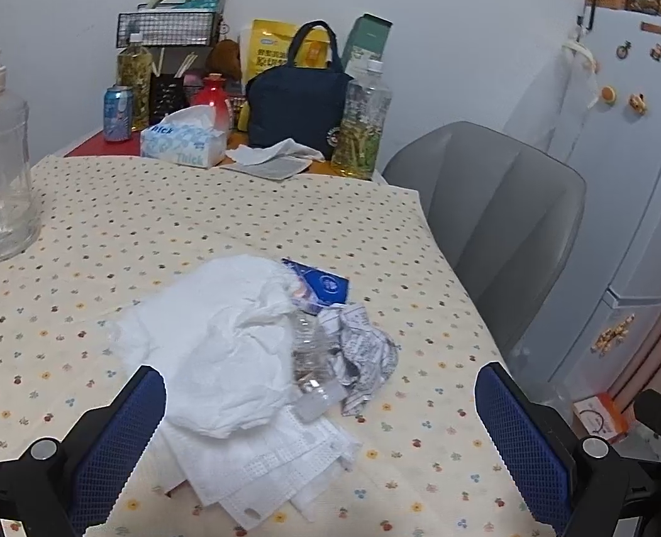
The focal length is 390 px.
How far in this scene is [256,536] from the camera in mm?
183

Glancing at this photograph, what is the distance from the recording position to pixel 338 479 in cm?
22.7

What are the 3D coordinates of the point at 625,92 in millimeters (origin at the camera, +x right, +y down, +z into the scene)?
(894, -520, 819)

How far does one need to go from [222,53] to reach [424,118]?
2.080 feet

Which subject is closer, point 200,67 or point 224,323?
point 224,323

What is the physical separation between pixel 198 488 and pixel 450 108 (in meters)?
1.210

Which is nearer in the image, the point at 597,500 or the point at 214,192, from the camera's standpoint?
the point at 597,500

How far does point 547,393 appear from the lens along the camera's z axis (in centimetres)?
102.9

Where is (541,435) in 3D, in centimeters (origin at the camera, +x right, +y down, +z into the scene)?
(4.8, 3.8, 7.2)

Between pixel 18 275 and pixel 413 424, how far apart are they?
1.324ft

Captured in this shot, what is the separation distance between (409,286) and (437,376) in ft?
0.457

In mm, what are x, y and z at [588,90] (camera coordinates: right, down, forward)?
(830, -560, 936)

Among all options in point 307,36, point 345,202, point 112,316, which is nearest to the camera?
point 112,316

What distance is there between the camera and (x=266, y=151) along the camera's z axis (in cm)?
72.2

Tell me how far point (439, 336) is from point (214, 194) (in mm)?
377

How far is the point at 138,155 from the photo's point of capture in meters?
0.649

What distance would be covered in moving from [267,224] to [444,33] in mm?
903

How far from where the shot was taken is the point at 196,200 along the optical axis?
0.521 meters

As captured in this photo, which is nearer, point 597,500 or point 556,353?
point 597,500

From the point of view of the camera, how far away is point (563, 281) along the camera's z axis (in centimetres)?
112.7

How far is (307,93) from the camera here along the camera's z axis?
2.336ft

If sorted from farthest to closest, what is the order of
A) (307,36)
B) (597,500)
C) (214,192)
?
(307,36), (214,192), (597,500)

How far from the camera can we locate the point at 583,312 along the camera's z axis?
1.032 metres
